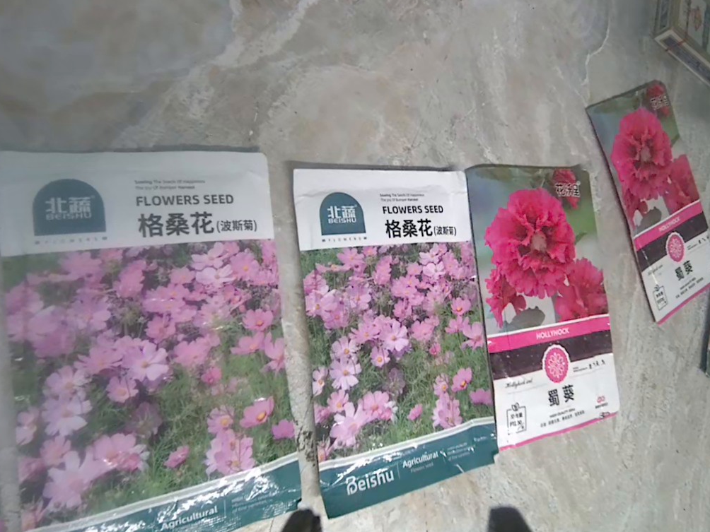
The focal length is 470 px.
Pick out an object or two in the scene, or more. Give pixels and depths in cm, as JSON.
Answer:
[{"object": "straight magenta packet", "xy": [542, 302], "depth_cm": 31.6}, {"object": "purple-pink packets", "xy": [143, 367], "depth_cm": 22.8}]

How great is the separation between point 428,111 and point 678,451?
323 millimetres

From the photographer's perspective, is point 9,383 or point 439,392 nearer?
point 9,383

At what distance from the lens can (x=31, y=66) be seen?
22.5cm

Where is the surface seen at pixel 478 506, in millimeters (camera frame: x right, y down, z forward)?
(77, 138, 288)

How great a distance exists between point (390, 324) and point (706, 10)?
42.2cm

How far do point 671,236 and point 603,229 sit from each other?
0.272 feet

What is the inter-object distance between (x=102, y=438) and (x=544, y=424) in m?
0.251

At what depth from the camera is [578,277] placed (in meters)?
0.329

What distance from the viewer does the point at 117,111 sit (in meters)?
0.236

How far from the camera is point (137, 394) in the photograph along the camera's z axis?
226mm

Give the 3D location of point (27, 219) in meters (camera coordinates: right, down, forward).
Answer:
(-0.137, -0.019, 0.217)

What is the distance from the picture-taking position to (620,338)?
1.142 ft

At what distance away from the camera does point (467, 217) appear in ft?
0.986

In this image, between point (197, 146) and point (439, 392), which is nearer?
point (197, 146)

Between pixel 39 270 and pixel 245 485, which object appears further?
pixel 245 485

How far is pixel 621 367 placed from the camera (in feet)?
1.131

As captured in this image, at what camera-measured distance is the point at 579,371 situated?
1.058ft
